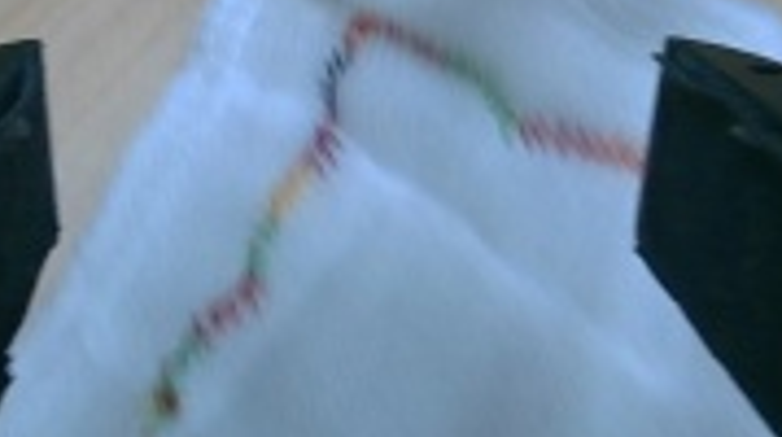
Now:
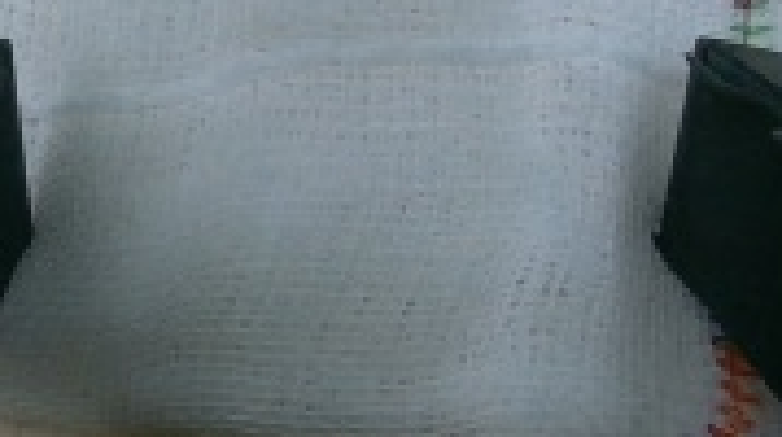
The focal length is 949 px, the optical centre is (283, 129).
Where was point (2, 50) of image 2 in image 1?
on the gripper
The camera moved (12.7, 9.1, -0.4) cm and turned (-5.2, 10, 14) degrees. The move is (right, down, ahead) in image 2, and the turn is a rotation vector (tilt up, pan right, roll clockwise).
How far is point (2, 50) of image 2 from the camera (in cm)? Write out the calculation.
Match in image 1: it moves with the camera, so can't triangulate
Estimated depth ≈ 9.4 cm
